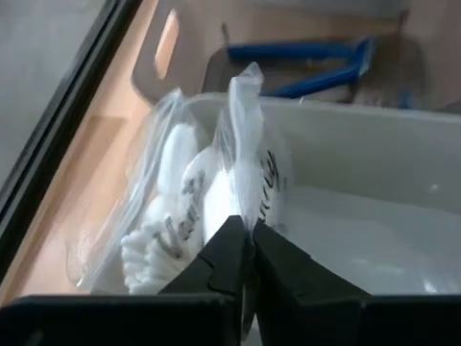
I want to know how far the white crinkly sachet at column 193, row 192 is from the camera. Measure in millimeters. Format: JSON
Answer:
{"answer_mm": 139}
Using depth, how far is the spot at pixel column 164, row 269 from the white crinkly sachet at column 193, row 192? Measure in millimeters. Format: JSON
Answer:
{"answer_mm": 35}
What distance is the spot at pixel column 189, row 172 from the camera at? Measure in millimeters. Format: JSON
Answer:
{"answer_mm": 143}
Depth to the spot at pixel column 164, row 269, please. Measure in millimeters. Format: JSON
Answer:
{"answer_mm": 132}
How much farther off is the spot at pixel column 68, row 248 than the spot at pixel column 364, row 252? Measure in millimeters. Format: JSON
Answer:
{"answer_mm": 43}
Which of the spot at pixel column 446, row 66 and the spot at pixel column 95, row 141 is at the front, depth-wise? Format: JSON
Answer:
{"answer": "spot at pixel column 446, row 66"}
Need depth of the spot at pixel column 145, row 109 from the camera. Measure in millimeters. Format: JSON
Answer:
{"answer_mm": 280}
